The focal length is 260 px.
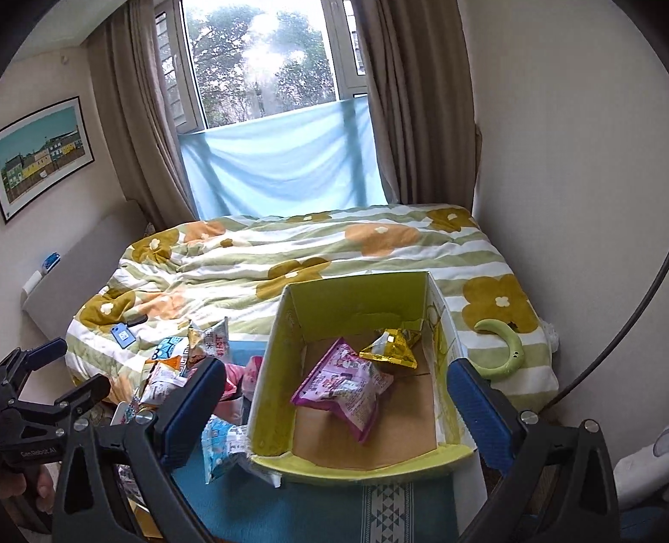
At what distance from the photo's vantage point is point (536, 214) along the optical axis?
0.704m

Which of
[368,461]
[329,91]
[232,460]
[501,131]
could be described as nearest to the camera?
[232,460]

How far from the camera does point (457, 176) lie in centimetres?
122.5

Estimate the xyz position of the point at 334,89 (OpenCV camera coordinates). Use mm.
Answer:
(-1, -995, 1177)

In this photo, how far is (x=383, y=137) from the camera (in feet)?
3.694

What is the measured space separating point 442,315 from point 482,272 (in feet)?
1.807

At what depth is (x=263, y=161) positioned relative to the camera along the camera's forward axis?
1396 mm

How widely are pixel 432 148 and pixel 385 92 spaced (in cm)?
38.4

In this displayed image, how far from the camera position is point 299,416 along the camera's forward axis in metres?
0.351

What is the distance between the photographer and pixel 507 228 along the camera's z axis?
932mm

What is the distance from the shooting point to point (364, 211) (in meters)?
1.266

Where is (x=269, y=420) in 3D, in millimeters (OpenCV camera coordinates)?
(-80, 180, 276)

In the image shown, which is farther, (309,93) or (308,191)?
(308,191)

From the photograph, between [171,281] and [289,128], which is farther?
[289,128]

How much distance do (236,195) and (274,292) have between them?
931 millimetres

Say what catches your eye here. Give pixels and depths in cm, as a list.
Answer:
- open yellow-green cardboard box (355, 302): 44.1 cm
- gold packet (391, 346): 35.8 cm
- pink packet (346, 387): 31.2 cm

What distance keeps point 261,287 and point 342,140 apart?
0.928m

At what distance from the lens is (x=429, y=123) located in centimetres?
110.6
